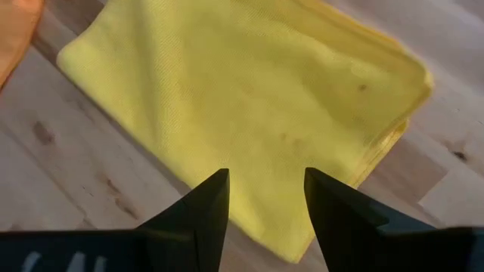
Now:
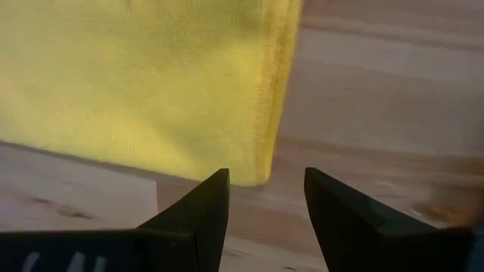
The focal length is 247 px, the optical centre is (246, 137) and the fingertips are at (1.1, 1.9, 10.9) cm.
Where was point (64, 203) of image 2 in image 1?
[127, 196]
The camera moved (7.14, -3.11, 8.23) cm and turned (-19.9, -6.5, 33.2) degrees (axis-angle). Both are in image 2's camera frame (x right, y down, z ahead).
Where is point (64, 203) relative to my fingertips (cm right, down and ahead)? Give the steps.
Match in image 1: (127, 196)
Lens distortion: small
With the camera's turn undone = (127, 196) rotated by (19.9, 6.5, -33.2) degrees = (188, 156)
Disparity in x = 188 − 64 = 124 px
Pixels from centre = 188 − 246 = -58 px
Depth = (focal length × move right − pixels from centre × move ahead) ÷ disparity = (247 × 7.14 − (-58) × 8.23) ÷ 124 = (1763.58 − (-477.34)) ÷ 124 = 2240.92 ÷ 124 = 18.1 cm
Right of the camera ≈ -13.6 cm
Down from the camera ≈ 5.0 cm
Offset = (right, down, depth) − fingertips = (-13.6, 5.0, 18.1) − (1.1, 1.9, 10.9) = (-14.7, 3.1, 7.2) cm
Would closing now pinch that exact spot? no
